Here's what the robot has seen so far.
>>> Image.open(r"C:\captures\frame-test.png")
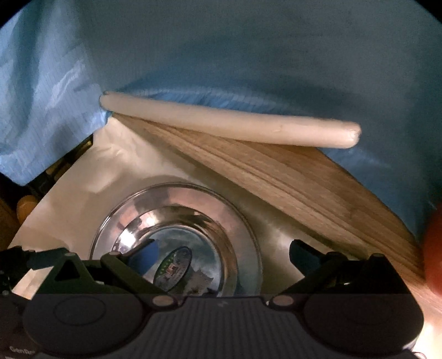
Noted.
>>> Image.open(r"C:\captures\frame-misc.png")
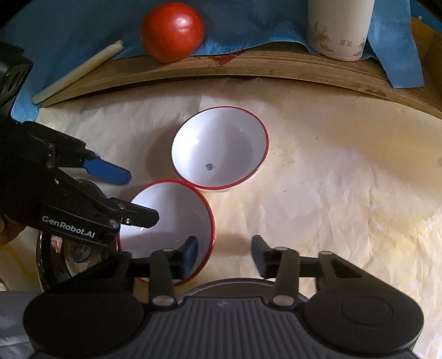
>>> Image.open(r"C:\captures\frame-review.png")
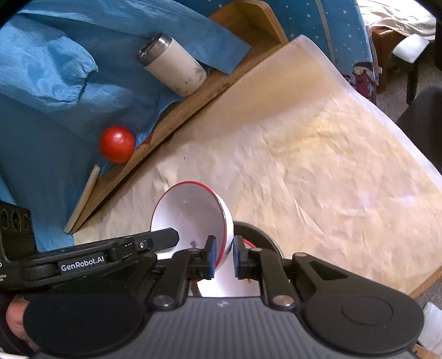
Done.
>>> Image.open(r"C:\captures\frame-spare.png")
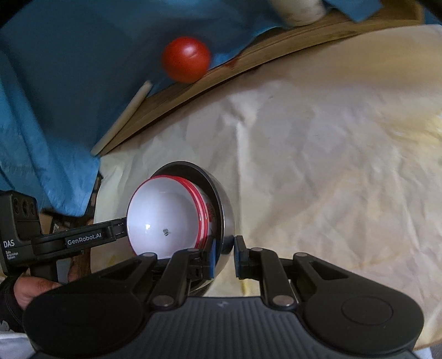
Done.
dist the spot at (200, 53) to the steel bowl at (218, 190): 8.2 inches
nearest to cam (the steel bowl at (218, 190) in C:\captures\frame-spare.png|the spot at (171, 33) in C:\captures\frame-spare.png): the steel bowl at (218, 190) in C:\captures\frame-spare.png
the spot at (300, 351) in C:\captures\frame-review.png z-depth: 1.4 inches
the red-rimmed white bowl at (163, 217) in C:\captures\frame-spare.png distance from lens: 6.3 inches
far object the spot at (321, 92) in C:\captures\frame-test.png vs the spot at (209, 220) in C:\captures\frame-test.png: the spot at (209, 220) in C:\captures\frame-test.png
